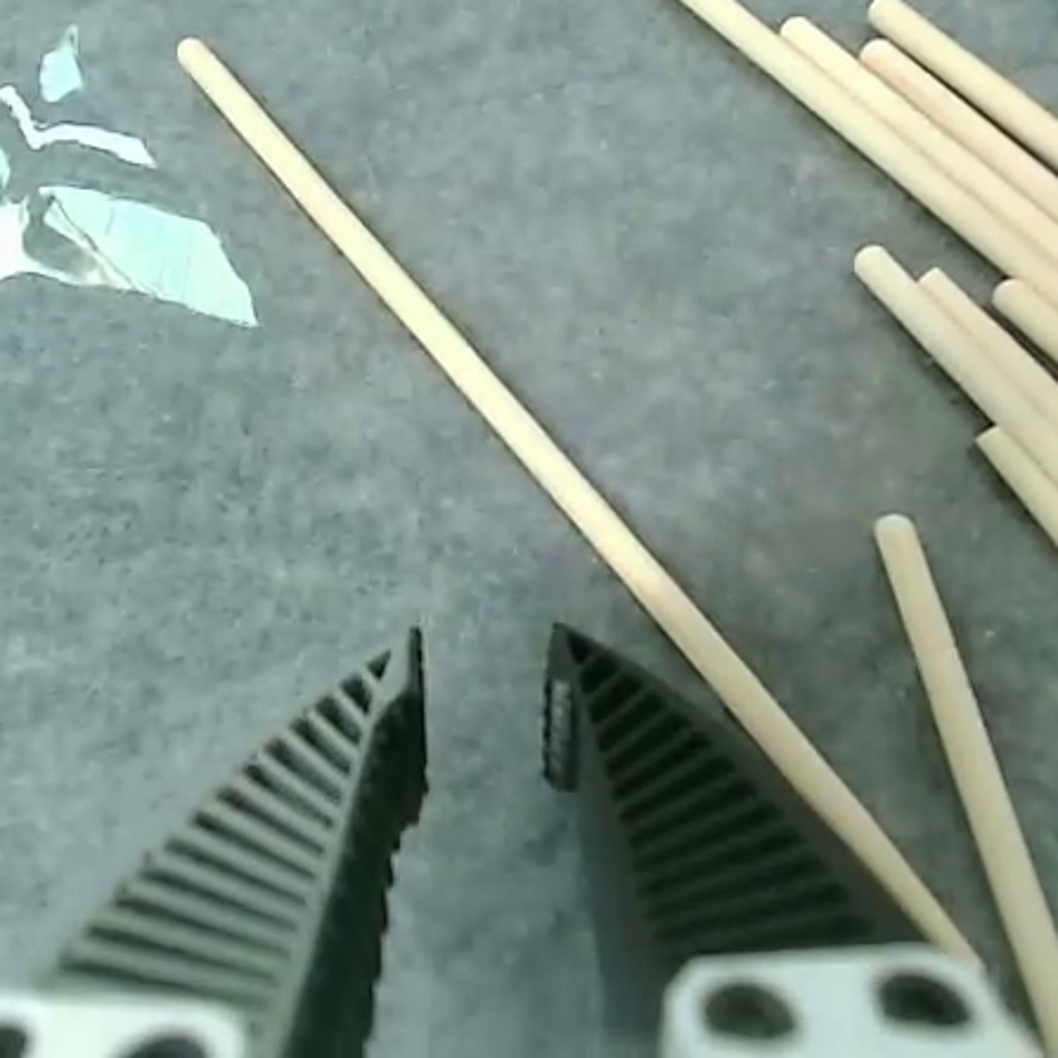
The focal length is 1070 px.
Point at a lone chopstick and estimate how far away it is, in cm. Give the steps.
Location: (538, 455)
Opposite edges: (186, 38), (967, 958)
Apparent size = sqrt((967 - 186)**2 + (958 - 38)**2) = 1207 px
True size ~ 19.5 cm
Depth = focal length * true size / apparent size = 1070 * 19.5 / 1207 = 17.3 cm
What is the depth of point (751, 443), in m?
0.168
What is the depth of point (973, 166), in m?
0.177
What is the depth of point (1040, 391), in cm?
16.4
